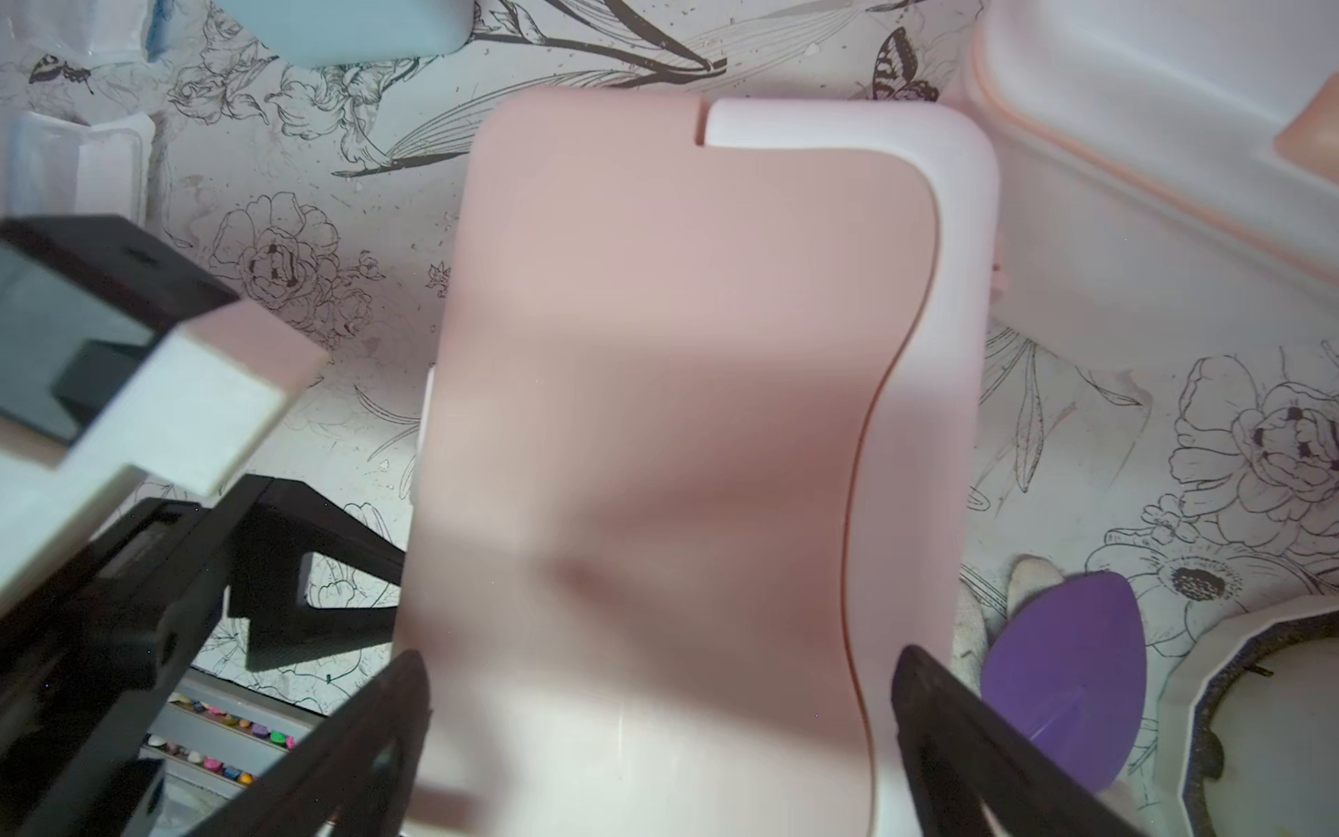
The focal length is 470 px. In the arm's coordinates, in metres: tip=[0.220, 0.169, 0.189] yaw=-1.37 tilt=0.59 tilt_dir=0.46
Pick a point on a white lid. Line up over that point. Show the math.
White lid: at (1174, 85)
Going straight down, the gripper lands at: (678, 629)
Offset right in the picture ≈ 0.128 m
Offset up in the picture ≈ 0.130 m
Picture right, in the arm's axes = (cos(yaw), sin(yaw)) = (cos(-1.37), sin(-1.37)) = (0.199, -0.980)
Picture up, in the arm's axes = (-sin(yaw), cos(yaw)) = (0.980, 0.199)
Move = offset right × picture right + offset up × picture up = 0.128 × (0.199, -0.980) + 0.130 × (0.980, 0.199) = (0.153, -0.100) m
Goal = tip + move = (0.220, 0.169) + (0.153, -0.100) = (0.373, 0.069) m
Length of the move = √(0.153² + (-0.100)²) = 0.183 m
Lined up to begin with (within 0.02 m)? 0.183 ≥ 0.02, so no
